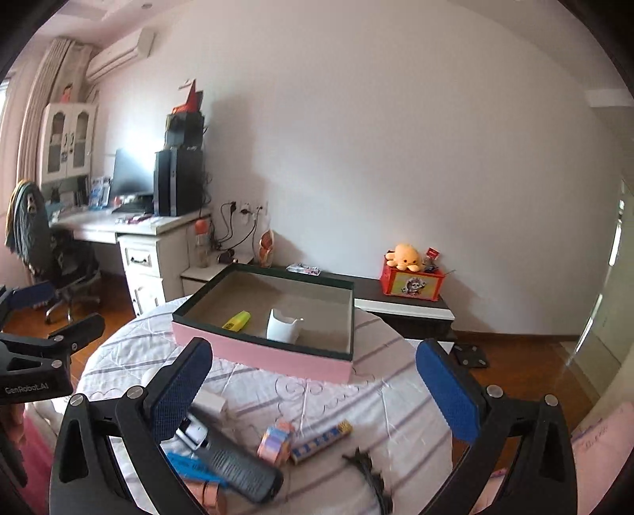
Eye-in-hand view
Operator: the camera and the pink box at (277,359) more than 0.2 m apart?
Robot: yes
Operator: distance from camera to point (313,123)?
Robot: 1.19 m
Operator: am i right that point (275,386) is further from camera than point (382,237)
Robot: no
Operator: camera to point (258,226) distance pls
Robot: 1.43 m
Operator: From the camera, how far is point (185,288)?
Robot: 1.21 m
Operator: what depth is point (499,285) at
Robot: 1.38 m
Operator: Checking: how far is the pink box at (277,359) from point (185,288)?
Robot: 1.10 m
